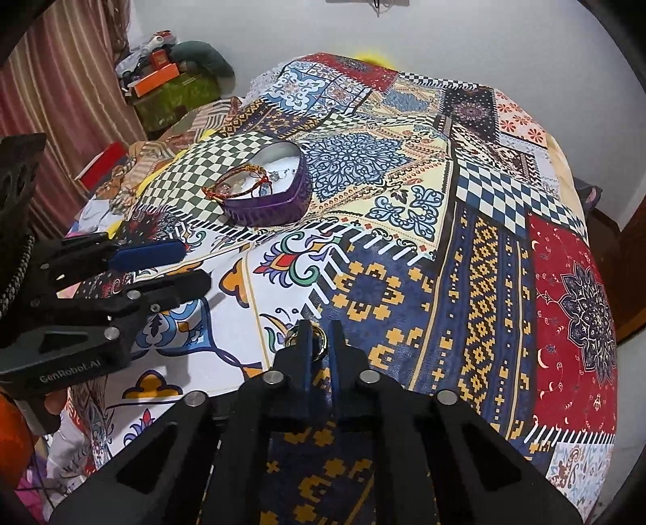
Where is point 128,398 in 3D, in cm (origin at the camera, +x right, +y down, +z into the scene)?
(-11.0, 7.8, 10.1)

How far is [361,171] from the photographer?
0.789 feet

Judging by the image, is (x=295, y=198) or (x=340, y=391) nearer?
(x=340, y=391)

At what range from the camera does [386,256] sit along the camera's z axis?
156 millimetres

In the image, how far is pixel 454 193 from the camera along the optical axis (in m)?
0.181

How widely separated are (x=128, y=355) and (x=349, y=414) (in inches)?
3.57

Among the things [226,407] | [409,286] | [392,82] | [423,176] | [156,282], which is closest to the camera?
[226,407]

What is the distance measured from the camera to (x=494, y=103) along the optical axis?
15.68 inches

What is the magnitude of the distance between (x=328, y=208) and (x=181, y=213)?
179 mm

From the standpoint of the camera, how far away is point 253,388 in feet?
0.235

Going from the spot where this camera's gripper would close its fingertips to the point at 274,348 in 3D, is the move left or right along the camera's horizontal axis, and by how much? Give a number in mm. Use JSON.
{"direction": "left", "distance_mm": 23}

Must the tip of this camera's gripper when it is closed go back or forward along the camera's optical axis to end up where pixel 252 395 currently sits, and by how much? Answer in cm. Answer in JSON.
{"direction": "back", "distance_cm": 6.1}

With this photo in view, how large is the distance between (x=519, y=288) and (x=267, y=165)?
26.8 cm

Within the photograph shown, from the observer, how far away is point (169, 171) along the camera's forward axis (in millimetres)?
319

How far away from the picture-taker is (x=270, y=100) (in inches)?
16.65

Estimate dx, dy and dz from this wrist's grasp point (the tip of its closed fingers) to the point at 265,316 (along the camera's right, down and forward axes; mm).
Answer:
(-30, -8, 12)

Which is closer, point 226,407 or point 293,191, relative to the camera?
point 226,407

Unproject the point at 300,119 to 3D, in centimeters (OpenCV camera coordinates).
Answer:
(-2.7, -28.2, 41.9)

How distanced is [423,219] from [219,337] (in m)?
0.160

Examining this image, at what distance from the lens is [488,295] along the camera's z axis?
14.0cm

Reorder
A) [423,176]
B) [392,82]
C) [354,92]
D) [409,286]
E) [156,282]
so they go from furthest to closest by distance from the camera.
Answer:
[392,82], [354,92], [423,176], [409,286], [156,282]

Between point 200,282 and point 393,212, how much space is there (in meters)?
0.140

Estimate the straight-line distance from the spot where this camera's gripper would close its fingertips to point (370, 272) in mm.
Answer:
52

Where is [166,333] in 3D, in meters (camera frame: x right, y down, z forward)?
(-0.097, 0.043, 0.138)

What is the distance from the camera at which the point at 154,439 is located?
0.044m

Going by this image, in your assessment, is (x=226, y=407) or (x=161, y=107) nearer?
(x=226, y=407)

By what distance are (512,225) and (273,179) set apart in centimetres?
23.0
